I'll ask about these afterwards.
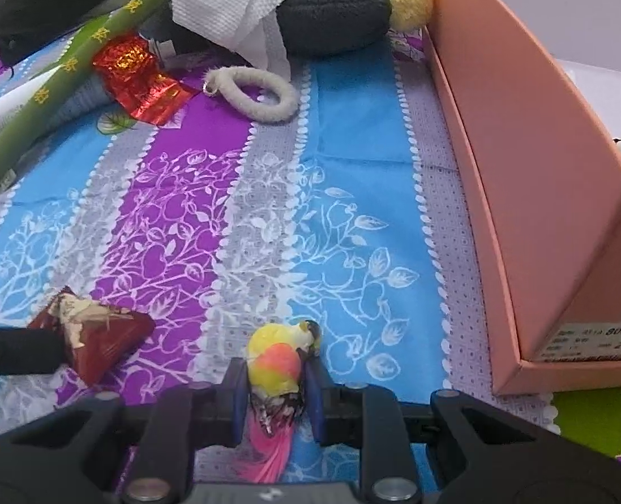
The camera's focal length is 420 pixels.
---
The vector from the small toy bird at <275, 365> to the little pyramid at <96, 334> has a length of 9.3 cm.
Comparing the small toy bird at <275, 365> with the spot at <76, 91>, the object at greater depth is the spot at <76, 91>.
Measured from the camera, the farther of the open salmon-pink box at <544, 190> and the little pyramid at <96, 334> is the little pyramid.
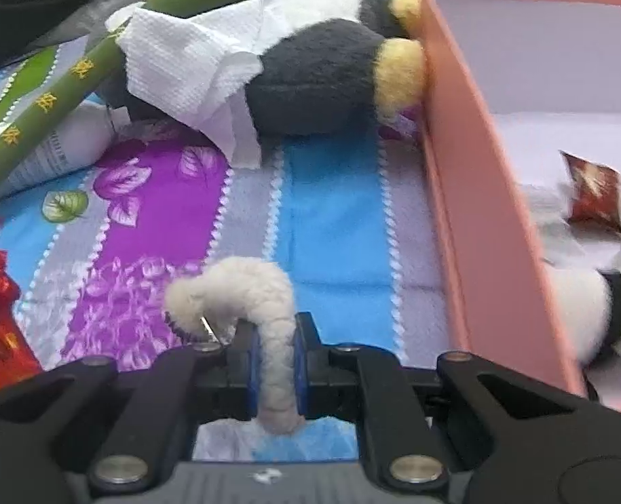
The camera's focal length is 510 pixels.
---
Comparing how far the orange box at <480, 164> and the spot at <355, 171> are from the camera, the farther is the spot at <355, 171>.
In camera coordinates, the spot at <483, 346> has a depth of 19.1 cm.
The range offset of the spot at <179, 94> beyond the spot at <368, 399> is 26.9 cm.
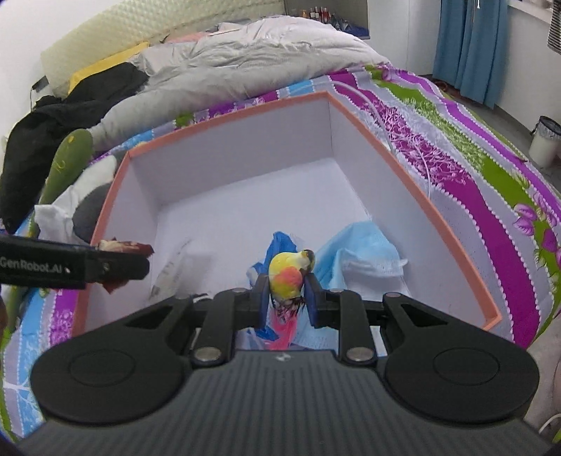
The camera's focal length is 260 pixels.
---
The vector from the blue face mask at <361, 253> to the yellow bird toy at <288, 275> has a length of 12.3 cm.
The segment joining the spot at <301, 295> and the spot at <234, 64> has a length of 74.0 cm.
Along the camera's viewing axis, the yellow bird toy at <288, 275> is 13.7 cm out.
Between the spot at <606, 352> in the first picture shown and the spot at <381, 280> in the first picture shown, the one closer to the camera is the spot at <606, 352> in the first picture shown.
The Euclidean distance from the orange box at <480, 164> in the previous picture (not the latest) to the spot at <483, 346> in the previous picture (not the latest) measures 7.4 cm.
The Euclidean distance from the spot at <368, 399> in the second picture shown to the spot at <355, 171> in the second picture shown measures 29.2 cm.
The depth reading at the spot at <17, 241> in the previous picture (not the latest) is 32.8 cm.
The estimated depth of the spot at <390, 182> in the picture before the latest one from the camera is 34.8 cm.
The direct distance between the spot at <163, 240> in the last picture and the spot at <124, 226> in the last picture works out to 8.1 cm.
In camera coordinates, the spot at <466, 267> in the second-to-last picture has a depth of 22.7 cm.
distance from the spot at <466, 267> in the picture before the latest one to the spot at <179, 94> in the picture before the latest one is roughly 24.2 cm
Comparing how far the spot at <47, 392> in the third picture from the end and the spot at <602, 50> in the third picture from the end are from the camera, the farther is the spot at <602, 50> in the third picture from the end.
